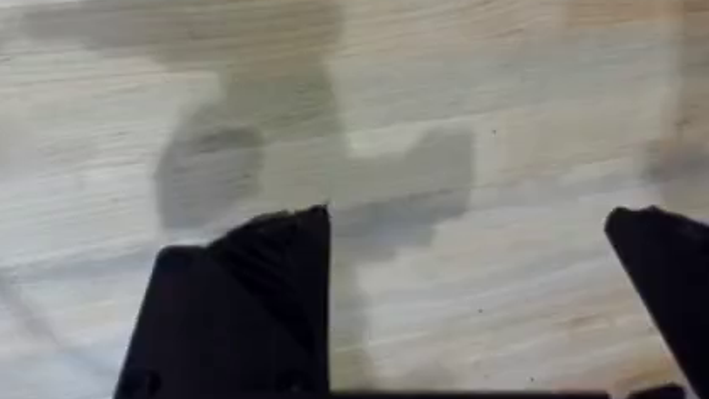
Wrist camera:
Operator: Tell me which of the spot at (x=146, y=254) and the spot at (x=520, y=242) sits nearer to the lens. Answer in a sentence.
Robot: Comparing the spot at (x=146, y=254) with the spot at (x=520, y=242), the nearer to the camera is the spot at (x=146, y=254).
Operator: Give an estimate of the distance between the spot at (x=520, y=242) and the spot at (x=317, y=153). I need it in millimetres. A rough figure will do. Answer in a sentence.
Robot: The distance of the spot at (x=520, y=242) from the spot at (x=317, y=153) is about 155 mm.
Operator: Please estimate how far the spot at (x=351, y=102) lies from the spot at (x=180, y=117). I need it in millimetres. A rough figure will do. Answer in a sentence.
Robot: From the spot at (x=351, y=102) to the spot at (x=180, y=117) it is 102 mm.
Operator: What is the distance between the camera and the spot at (x=515, y=264)? I need it in millimetres. A rough figure will do. Answer in a sentence.
Robot: From where the picture was taken, the spot at (x=515, y=264) is about 426 mm away.
Operator: Estimate, in the real 3D scene, the distance from the spot at (x=381, y=180) to the spot at (x=146, y=254). I need it in millimetres. A rough figure will do. Answer in a sentence.
Robot: The distance from the spot at (x=381, y=180) to the spot at (x=146, y=254) is 149 mm.
Operator: At what distance from the camera does the spot at (x=317, y=153) appear? I need it in millimetres. A rough figure will do. Answer in a sentence.
Robot: From the lens, the spot at (x=317, y=153) is about 373 mm away.
